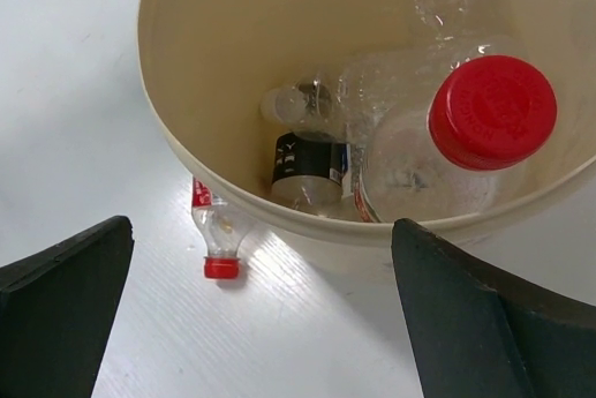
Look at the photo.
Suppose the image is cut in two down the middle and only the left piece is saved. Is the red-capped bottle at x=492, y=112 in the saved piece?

no

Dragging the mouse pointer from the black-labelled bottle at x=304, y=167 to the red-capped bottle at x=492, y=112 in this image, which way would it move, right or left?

right

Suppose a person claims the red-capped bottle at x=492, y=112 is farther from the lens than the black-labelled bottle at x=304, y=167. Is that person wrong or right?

wrong

